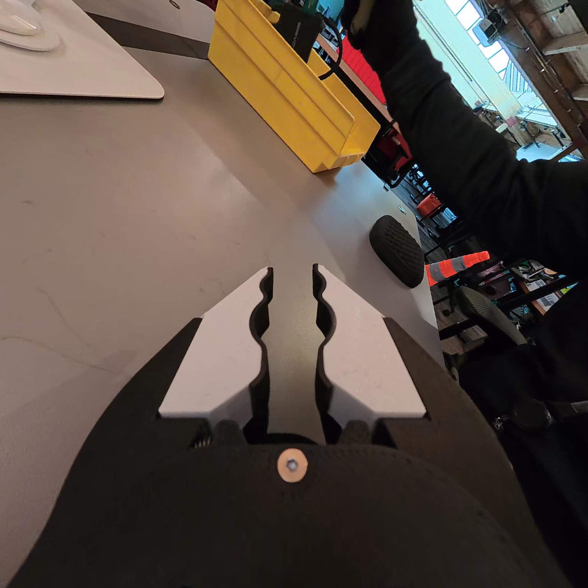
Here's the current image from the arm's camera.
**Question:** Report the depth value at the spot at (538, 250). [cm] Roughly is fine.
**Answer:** approx. 36 cm

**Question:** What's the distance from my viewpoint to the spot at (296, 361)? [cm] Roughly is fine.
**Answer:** approx. 20 cm

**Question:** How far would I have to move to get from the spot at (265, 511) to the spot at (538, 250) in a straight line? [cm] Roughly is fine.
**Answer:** approx. 49 cm

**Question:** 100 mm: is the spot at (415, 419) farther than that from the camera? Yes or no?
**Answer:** no

